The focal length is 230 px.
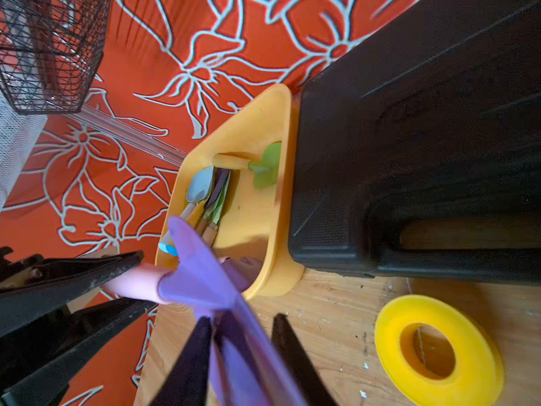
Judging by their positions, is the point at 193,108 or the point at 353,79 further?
the point at 193,108

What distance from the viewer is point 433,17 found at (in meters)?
0.170

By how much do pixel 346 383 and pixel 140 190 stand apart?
2.001ft

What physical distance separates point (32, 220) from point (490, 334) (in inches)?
27.98

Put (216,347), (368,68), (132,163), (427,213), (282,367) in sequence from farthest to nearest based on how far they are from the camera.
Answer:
(132,163) → (368,68) → (427,213) → (216,347) → (282,367)

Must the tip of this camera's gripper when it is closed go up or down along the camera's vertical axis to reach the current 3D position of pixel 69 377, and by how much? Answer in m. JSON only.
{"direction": "down", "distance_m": 0.046}

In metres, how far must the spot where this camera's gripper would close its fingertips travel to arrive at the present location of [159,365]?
0.501

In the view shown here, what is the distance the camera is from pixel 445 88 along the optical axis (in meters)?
0.149

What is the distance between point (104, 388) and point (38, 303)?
0.575 m

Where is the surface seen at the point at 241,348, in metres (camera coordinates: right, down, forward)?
(-0.012, 0.052, 0.088)

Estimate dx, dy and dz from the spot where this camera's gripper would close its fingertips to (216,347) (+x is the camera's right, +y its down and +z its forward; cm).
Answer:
(-1.2, 0.9, 0.1)

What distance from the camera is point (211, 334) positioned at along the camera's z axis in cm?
8.9

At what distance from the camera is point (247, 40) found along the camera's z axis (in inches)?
13.19

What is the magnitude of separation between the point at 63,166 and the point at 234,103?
1.430ft

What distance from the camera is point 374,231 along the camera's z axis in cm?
16.7

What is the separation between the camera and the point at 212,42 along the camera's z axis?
342mm

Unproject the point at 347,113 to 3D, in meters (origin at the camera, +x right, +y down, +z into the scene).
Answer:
(0.063, -0.071, 0.200)

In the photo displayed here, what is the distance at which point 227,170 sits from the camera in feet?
1.458

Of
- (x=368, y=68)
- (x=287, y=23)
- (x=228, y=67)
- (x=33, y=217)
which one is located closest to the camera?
(x=368, y=68)

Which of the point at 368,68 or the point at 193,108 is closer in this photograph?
the point at 368,68

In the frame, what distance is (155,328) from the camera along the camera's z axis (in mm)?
520

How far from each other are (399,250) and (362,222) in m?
0.028

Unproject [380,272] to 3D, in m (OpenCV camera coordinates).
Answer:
(0.074, 0.044, 0.169)

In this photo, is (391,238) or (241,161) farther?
(241,161)

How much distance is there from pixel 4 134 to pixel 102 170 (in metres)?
0.187

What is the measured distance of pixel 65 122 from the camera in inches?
19.60

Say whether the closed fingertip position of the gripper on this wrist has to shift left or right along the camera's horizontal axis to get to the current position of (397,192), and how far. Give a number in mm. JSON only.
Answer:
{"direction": "right", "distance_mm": 91}
